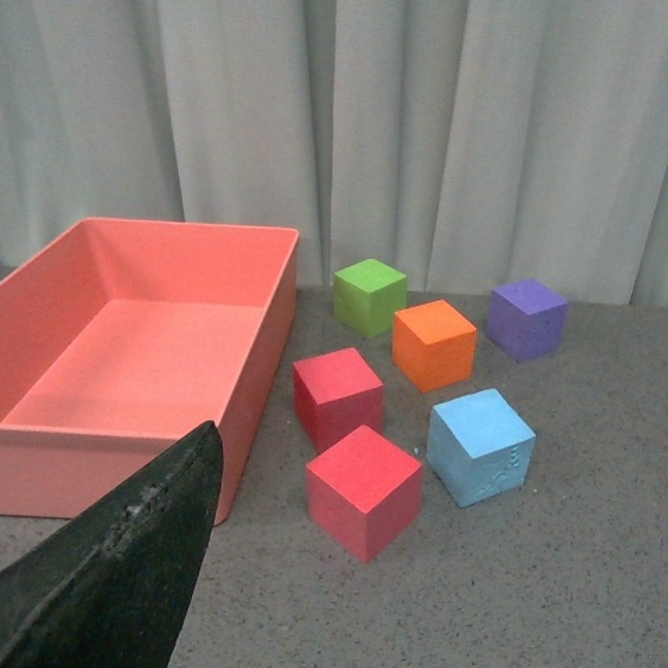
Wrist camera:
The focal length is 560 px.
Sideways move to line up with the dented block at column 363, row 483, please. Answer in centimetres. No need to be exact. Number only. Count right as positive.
-3
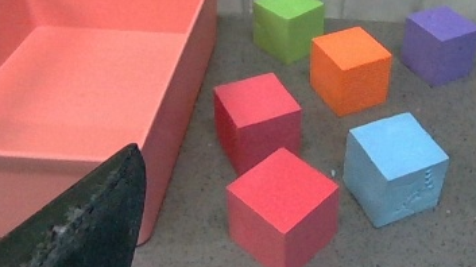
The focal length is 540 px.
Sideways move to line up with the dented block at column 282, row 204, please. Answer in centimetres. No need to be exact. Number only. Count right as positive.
-3
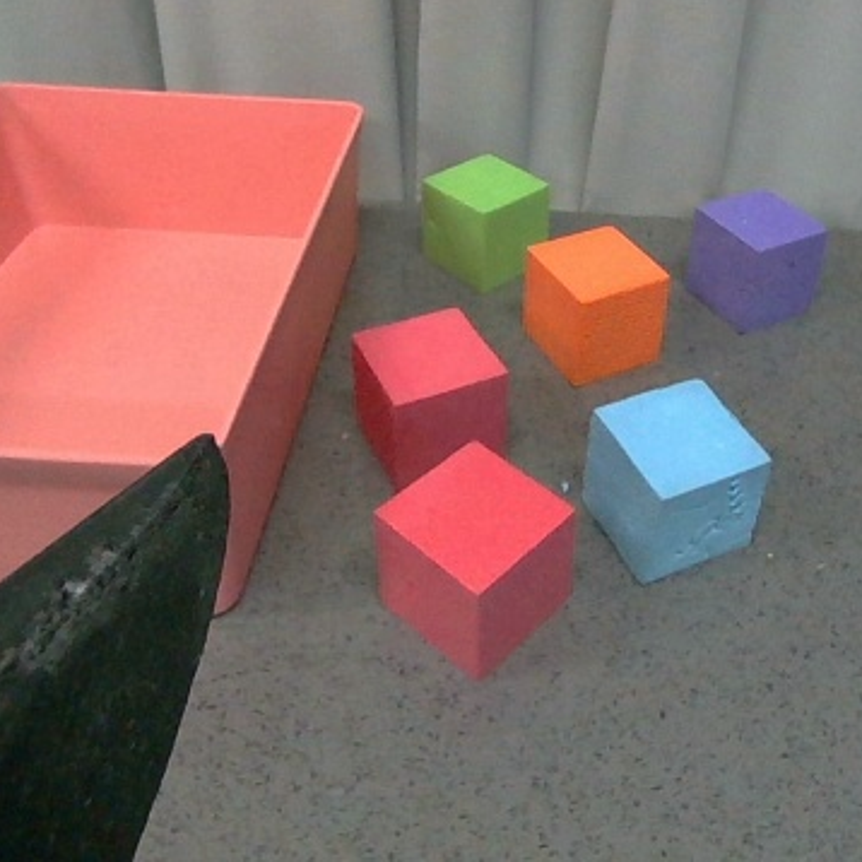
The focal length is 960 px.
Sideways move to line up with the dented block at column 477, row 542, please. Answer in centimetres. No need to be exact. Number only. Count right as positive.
-3
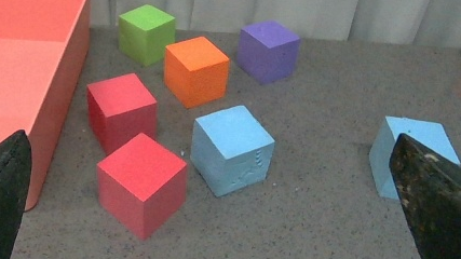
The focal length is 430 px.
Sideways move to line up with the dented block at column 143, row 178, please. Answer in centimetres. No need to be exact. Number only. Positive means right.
-3
